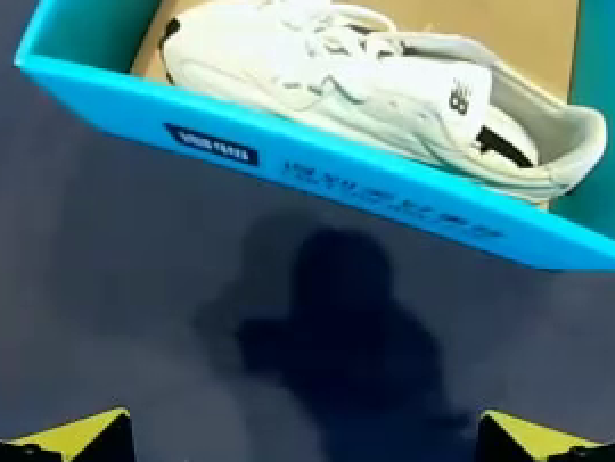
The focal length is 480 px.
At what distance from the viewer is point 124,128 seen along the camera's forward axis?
30.7 centimetres

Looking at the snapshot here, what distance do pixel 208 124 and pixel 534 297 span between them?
28.9 centimetres

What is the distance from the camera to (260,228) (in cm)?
34.6

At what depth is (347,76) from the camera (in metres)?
0.252

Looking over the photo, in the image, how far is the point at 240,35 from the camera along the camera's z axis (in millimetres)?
275

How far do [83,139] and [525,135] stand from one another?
1.092ft

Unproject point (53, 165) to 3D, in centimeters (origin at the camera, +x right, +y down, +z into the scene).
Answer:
(-19.9, -5.3, 33.6)

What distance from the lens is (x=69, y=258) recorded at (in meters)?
0.334

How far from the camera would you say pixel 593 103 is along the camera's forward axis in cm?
32.8

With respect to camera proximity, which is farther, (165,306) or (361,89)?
(165,306)

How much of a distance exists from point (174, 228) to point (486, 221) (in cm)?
21.5

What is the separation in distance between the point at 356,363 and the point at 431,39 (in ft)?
0.757

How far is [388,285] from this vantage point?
351 millimetres

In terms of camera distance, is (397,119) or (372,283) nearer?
(397,119)

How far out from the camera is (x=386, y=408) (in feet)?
1.135

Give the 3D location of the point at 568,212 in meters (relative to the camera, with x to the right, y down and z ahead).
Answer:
(0.204, -0.016, 0.337)

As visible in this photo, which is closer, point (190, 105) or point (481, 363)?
point (190, 105)

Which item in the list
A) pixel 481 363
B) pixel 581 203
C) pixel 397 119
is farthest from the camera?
pixel 481 363

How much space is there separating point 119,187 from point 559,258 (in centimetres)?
31.5

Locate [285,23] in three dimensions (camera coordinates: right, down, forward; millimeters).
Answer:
(-13, -123, 266)

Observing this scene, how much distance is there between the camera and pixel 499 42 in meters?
0.365

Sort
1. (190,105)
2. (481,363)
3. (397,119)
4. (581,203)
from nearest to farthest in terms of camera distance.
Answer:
1. (190,105)
2. (397,119)
3. (581,203)
4. (481,363)

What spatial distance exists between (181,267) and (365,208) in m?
0.140
